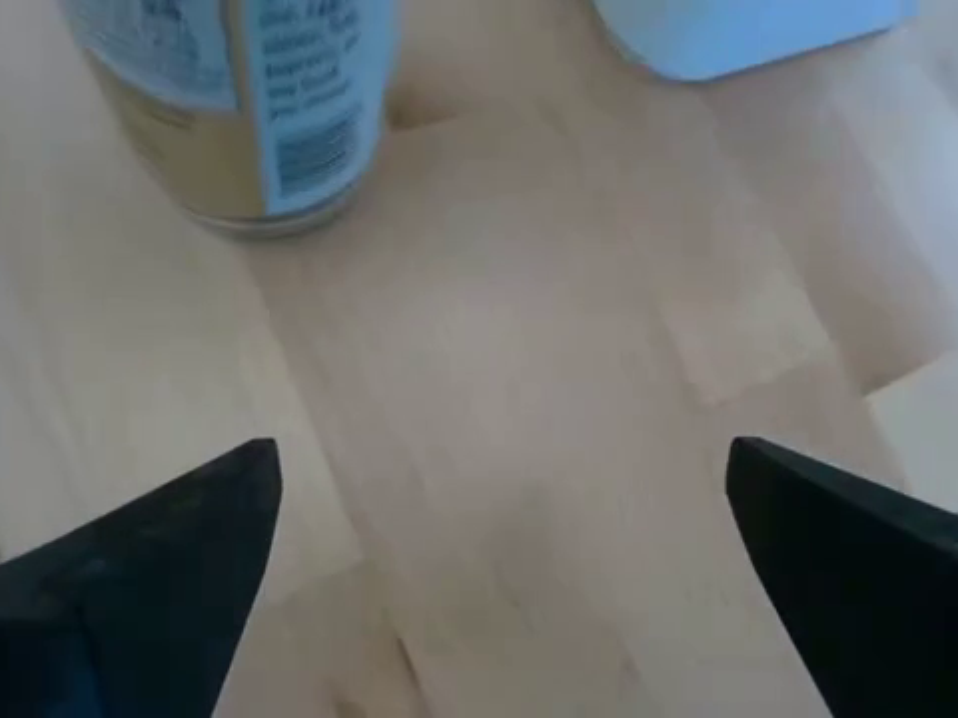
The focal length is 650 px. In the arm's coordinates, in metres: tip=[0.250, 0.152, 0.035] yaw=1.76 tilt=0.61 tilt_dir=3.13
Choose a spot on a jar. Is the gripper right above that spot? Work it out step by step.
Jar: pixel (240, 100)
Spot straight below the gripper: (473, 484)
Gap right in the picture ≈ -0.048 m
Gap up in the picture ≈ 0.059 m
Picture right, in the arm's axes = (cos(yaw), sin(yaw)) = (cos(1.76), sin(1.76)) = (-0.188, 0.982)
Picture up, in the arm's axes = (-sin(yaw), cos(yaw)) = (-0.982, -0.188)
Move = gap right × picture right + gap up × picture up = -0.048 × (-0.188, 0.982) + 0.059 × (-0.982, -0.188) = (-0.049, -0.058) m
Goal = tip + move = (0.250, 0.152) + (-0.049, -0.058) = (0.201, 0.094) m
Length of the move = √((-0.049)² + (-0.058)²) = 0.076 m
Lined up (within 0.02 m)? 0.076 ≥ 0.02, so no
